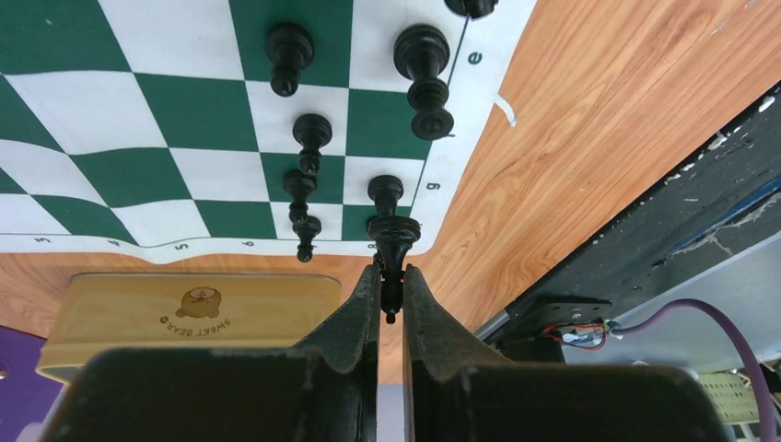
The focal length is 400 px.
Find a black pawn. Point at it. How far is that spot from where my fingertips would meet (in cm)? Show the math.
Where the fingertips would meet: pixel (394, 271), depth ≈ 14.9 cm
Black pawn: pixel (288, 39), depth ≈ 12.5 cm
Ahead = object depth - fingertip depth = 12.5 - 14.9 = -2.4 cm
Right of the fingertips ≈ -3.3 cm
Down from the fingertips ≈ -7.6 cm
Distance = √(ahead² + right² + down²) = √((-2.4)² + (-3.3)² + (-7.6)²) = 8.6 cm
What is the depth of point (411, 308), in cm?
10.0
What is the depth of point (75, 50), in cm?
12.7
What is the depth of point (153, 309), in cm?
25.0
